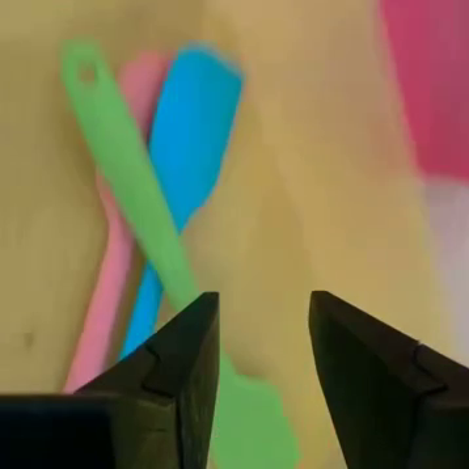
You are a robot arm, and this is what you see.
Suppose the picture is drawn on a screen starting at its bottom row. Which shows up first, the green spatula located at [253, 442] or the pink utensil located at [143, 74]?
the green spatula

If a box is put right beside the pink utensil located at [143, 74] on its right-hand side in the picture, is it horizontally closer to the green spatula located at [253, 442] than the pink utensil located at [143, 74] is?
yes

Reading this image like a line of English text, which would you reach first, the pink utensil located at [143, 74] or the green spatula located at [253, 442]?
the pink utensil

